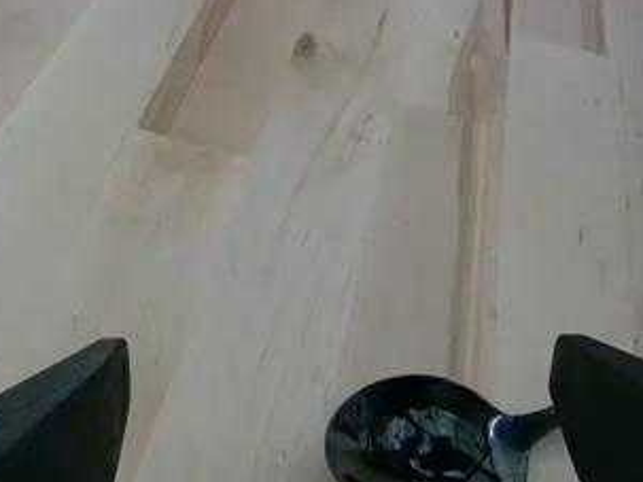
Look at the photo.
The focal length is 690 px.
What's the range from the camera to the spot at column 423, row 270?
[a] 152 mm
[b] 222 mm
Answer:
b
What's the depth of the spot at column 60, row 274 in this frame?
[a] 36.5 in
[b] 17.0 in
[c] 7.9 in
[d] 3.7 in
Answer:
c
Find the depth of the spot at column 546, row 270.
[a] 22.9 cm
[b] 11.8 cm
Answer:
a
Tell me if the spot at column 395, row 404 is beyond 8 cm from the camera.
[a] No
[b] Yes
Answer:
b
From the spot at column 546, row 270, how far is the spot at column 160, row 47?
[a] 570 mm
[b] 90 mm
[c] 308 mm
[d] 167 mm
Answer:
d
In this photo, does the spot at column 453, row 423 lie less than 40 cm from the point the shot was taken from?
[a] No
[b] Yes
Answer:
b
